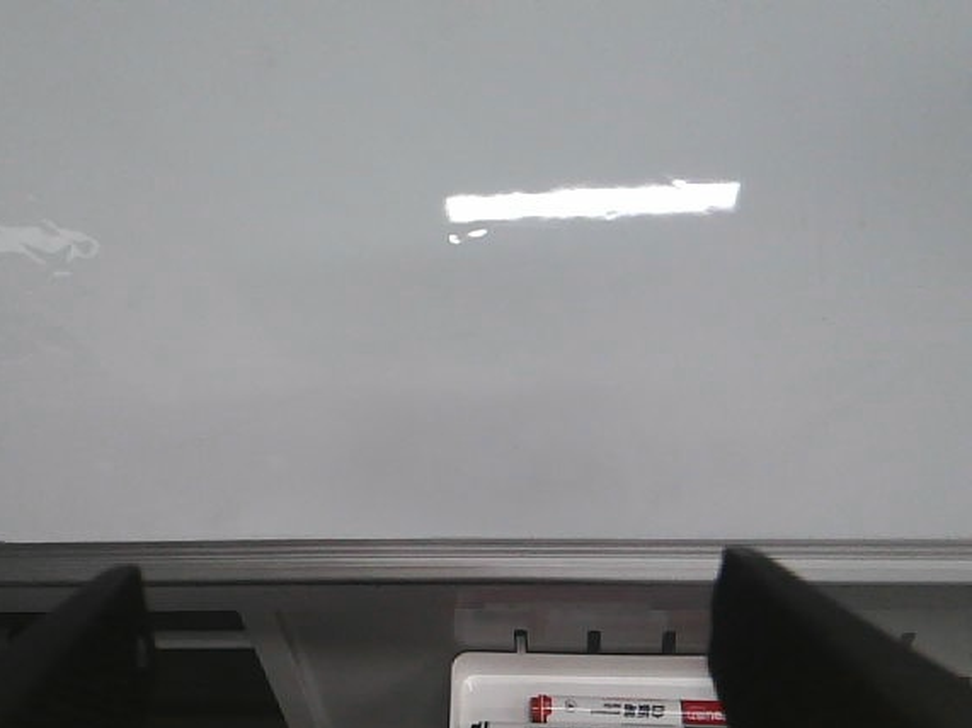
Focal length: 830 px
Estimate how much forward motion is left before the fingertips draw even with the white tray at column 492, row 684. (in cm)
28
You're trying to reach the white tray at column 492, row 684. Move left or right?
right
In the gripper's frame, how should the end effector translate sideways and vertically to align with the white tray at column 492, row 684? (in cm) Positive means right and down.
[4, 24]
